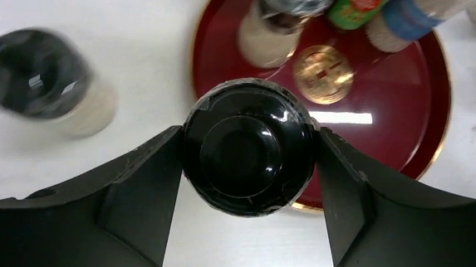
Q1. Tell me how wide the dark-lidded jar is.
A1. The physical width of the dark-lidded jar comes out to 56 mm.

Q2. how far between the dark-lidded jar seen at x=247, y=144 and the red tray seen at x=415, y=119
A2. The real-world distance between the dark-lidded jar and the red tray is approximately 316 mm.

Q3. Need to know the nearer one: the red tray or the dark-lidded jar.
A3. Between the dark-lidded jar and the red tray, the nearer to the camera turns out to be the dark-lidded jar.

